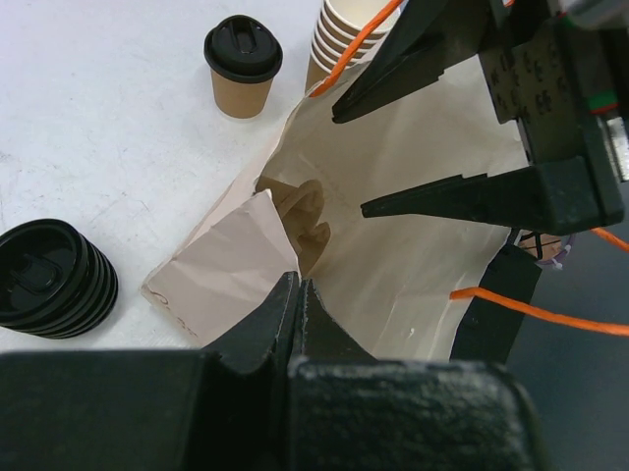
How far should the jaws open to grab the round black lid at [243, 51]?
81 millimetres.
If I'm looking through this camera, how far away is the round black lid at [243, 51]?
425 millimetres.
